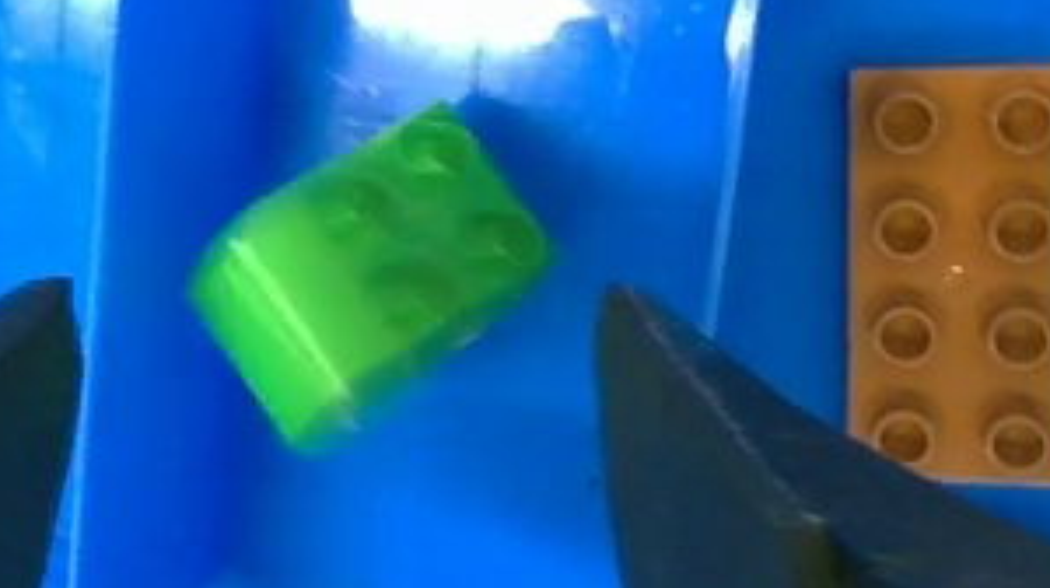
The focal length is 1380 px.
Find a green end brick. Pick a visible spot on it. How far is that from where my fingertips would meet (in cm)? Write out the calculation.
Where the fingertips would meet: at (330, 321), depth: about 14.9 cm
Green end brick: at (348, 278), depth: about 20.1 cm
Forward = object depth - fingertip depth = 20.1 - 14.9 = 5.2 cm
Right of the fingertips: about 0.1 cm
Down from the fingertips: about 0.0 cm
Total distance = sqrt(forward^2 + right^2 + down^2) = sqrt(5.2^2 + 0.1^2 + 0.0^2) = 5.2 cm
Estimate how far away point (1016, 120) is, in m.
0.203
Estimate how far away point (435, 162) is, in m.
0.212
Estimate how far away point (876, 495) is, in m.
0.089
